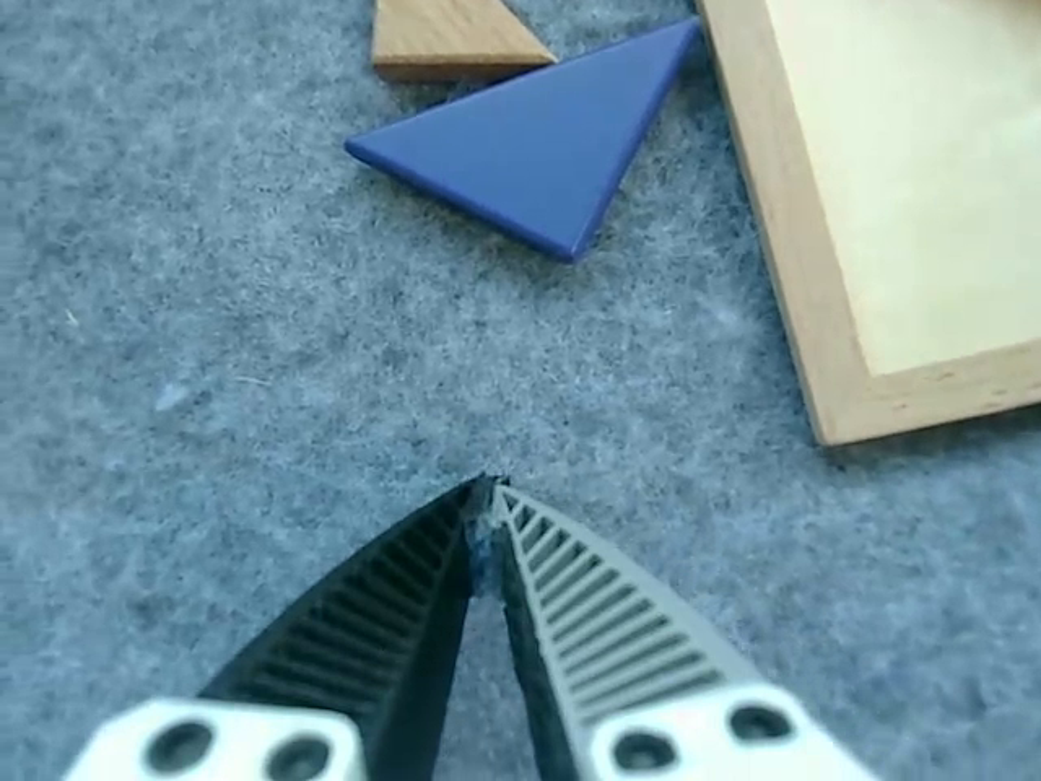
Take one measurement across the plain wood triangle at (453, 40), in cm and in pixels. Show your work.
Physical span ≈ 3.0 cm
Opposite edges: (373, 40), (539, 40)
Span in the image = 539 - 373 = 166 px
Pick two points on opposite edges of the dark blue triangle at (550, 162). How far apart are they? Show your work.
Physical span ≈ 3.3 cm
Opposite edges: (519, 75), (583, 251)
Span in the image = √((583 - 519)² + (251 - 75)²) = 187 px
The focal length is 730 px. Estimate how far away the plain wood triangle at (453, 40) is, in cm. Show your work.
Depth = focal length · physical span / span in the image = 730 · 3.0 / 166 = 13.2 cm
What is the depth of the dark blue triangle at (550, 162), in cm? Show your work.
Depth = focal length · physical span / span in the image = 730 · 3.3 / 187 = 12.9 cm
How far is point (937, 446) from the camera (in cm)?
12.6
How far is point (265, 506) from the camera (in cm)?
13.8
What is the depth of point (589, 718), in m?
0.078
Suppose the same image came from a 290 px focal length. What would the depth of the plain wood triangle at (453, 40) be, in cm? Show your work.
Depth = focal length · physical span / span in the image = 290 · 3.0 / 166 = 5.2 cm
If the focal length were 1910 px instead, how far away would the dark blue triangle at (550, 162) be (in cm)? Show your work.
Depth = focal length · physical span / span in the image = 1910 · 3.3 / 187 = 33.7 cm
